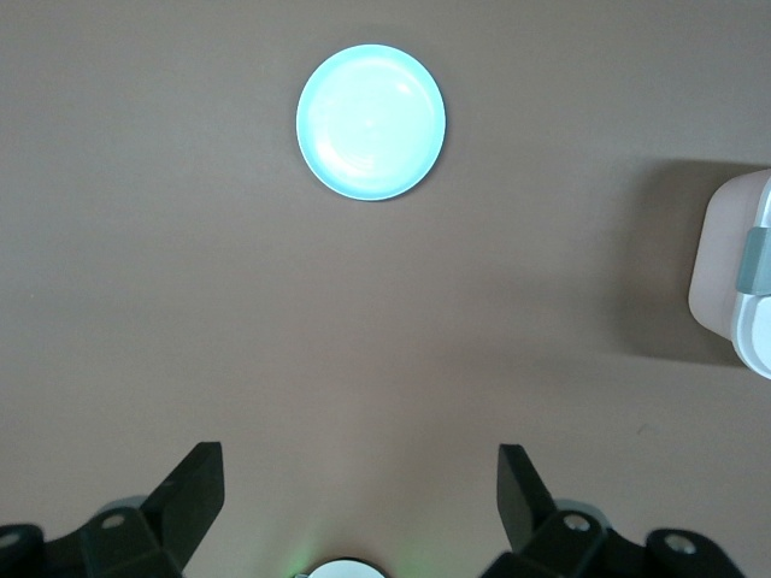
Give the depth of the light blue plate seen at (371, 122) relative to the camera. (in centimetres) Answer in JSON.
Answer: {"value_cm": 58.5}
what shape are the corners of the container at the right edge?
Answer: rounded
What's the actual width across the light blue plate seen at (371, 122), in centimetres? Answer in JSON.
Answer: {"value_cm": 18.8}
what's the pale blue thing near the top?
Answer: it looks like a light blue plate or shallow dish.
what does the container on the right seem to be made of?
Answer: it seems to be made of plastic.
